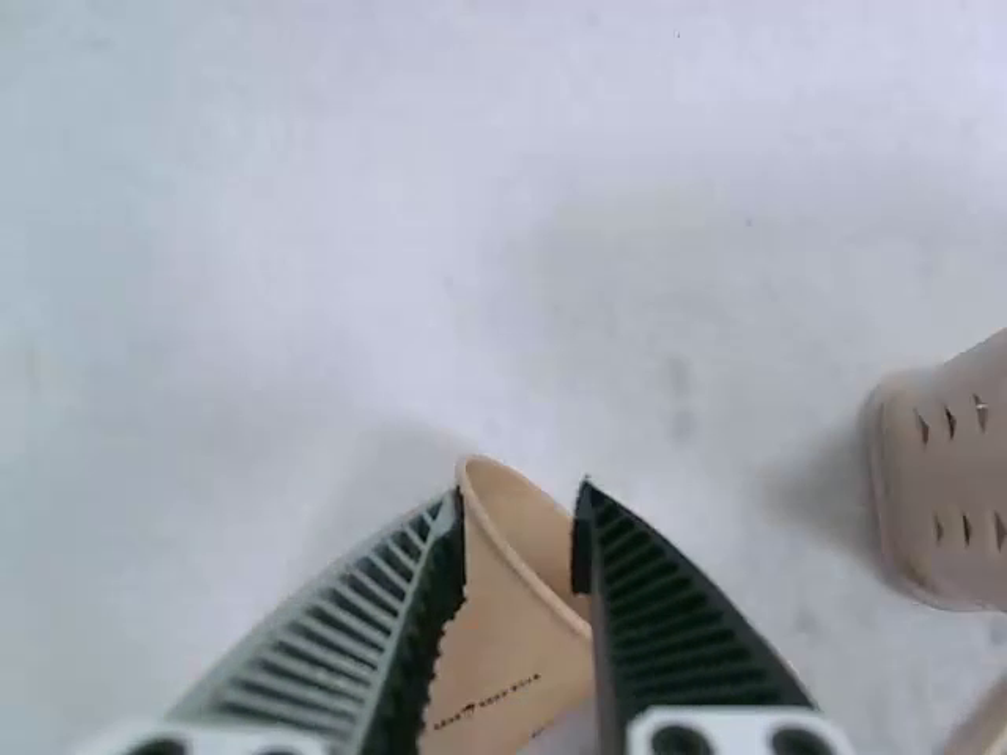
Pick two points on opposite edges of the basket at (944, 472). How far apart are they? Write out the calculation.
Physical span ≈ 7.0 cm
Opposite edges: (935, 367), (935, 604)
Span in the image = 604 - 367 = 237 px
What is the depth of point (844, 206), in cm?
23.7
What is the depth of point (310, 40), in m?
0.27
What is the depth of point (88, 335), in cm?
27.0
